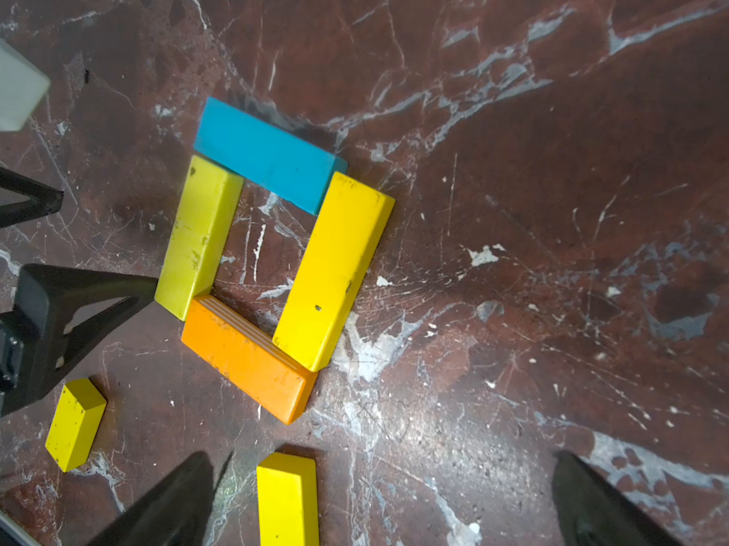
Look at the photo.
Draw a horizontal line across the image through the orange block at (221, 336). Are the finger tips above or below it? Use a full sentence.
In the image, the finger tips are below the orange block at (221, 336).
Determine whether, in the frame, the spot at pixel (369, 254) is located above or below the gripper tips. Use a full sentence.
In the frame, the spot at pixel (369, 254) is above the gripper tips.
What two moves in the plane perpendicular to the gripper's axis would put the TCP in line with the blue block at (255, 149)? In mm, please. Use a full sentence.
It's 68 millimeters left and 62 millimeters up in the gripper's frame.
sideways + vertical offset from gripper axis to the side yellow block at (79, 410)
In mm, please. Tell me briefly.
It's 220 millimeters left and 107 millimeters down.
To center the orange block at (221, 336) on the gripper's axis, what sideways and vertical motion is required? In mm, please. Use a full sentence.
It's 92 millimeters left and 31 millimeters down in the gripper's frame.
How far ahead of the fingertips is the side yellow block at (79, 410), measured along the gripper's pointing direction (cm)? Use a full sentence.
In the gripper's forward direction, the gap from the tips to the side yellow block at (79, 410) measures 11.6 centimeters.
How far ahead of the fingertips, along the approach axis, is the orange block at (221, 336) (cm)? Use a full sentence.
Projected onto the approach axis, the distance from the fingertips to the orange block at (221, 336) comes to 9.7 centimeters.
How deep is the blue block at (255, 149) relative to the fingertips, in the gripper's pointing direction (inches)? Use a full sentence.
The axial distance from the jaws to the blue block at (255, 149) is 4.9 inches.
